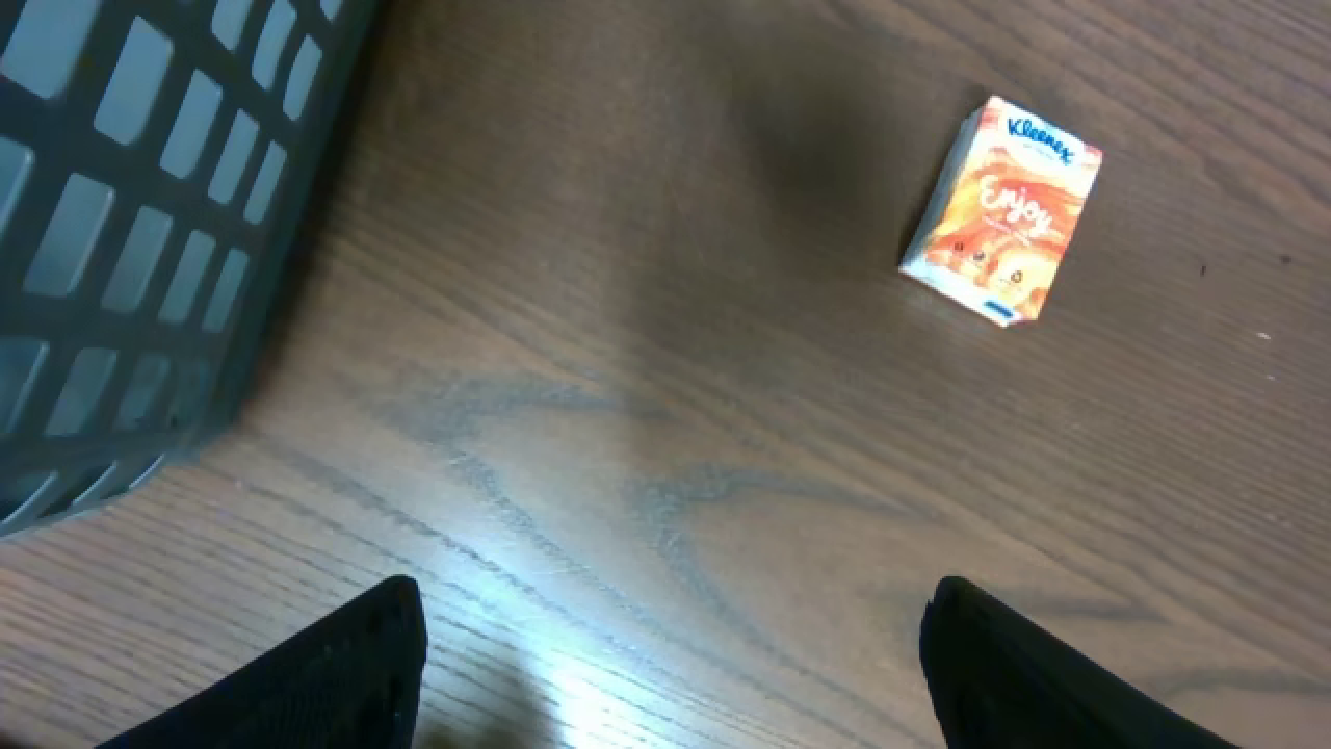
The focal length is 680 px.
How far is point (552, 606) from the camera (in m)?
0.257
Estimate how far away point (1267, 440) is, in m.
0.281
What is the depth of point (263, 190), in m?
0.211
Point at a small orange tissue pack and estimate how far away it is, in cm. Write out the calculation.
Location: (990, 240)
Edges: (963, 304), (1043, 121)
Size in pixels = √((1043 − 963)² + (304 − 121)²) = 200 px
Real size ≈ 7.5 cm
Depth = focal length × real size ÷ size in pixels = 680 × 7.5 ÷ 200 = 25.5 cm
